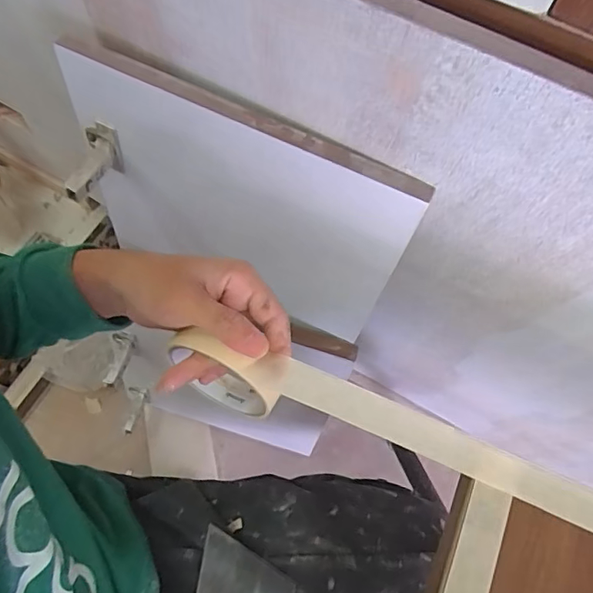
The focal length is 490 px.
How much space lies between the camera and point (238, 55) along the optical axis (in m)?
0.361

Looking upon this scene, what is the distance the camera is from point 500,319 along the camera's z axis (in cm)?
49.8

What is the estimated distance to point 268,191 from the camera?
43.5cm

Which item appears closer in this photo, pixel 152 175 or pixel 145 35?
pixel 145 35

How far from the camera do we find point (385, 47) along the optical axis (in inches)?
11.72

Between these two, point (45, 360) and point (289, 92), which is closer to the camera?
point (289, 92)

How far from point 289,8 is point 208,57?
101 mm

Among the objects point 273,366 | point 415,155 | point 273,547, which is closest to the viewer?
point 273,366

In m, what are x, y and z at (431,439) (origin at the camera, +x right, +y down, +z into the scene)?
(0.087, 0.092, 0.317)

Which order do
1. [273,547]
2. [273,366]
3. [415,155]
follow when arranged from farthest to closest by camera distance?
1. [273,547]
2. [415,155]
3. [273,366]

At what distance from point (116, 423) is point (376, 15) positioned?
77.9 cm

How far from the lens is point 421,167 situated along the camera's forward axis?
1.232ft

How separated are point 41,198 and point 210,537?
0.622 m

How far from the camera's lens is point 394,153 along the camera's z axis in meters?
0.375

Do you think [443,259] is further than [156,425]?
No

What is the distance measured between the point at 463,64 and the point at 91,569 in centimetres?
45.9

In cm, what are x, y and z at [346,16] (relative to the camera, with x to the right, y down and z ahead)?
(2.9, -16.5, 29.2)

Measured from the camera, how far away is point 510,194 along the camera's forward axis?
35.3 cm

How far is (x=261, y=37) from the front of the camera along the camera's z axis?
335 millimetres

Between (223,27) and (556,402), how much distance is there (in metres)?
0.539

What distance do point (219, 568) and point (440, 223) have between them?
403mm

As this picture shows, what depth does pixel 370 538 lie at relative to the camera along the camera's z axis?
0.530m

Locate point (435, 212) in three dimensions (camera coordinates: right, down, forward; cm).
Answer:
(11.6, -7.0, 41.4)
